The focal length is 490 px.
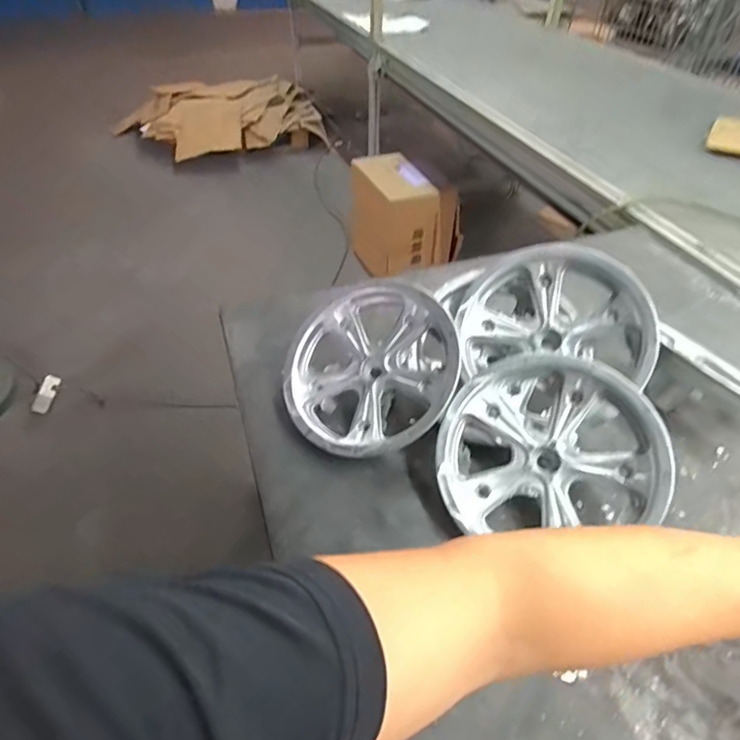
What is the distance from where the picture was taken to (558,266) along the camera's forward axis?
0.583 metres

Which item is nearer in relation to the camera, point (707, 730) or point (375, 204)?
point (707, 730)

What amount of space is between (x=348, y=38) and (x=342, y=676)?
8.483 ft

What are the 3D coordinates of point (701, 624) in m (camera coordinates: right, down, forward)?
(0.185, 0.142, 0.276)

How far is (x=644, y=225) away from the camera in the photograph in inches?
36.63

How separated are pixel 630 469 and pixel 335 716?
39.4 cm

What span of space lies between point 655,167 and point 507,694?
131.2 cm

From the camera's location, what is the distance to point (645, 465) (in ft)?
1.547

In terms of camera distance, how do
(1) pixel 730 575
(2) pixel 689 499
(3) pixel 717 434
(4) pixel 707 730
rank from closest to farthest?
(1) pixel 730 575
(4) pixel 707 730
(2) pixel 689 499
(3) pixel 717 434

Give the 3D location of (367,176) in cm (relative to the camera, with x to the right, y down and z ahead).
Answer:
(-0.7, -68.4, 174.5)

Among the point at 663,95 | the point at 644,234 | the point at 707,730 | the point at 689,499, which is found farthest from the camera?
the point at 663,95

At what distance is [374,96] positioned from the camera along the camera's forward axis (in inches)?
81.34

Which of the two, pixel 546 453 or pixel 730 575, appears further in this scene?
pixel 546 453

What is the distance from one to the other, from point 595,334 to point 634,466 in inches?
6.37

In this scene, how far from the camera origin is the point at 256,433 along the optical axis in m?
0.568

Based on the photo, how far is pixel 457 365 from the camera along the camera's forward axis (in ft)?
1.767

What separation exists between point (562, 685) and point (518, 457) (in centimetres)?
20.2

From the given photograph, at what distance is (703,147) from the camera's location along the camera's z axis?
123.4 cm

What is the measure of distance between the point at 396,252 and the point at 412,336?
1.340 meters

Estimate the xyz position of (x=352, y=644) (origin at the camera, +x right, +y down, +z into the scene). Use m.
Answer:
(-0.007, 0.115, 0.208)

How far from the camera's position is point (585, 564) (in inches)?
9.84

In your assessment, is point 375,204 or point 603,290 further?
point 375,204

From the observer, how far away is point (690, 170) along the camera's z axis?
123.4cm
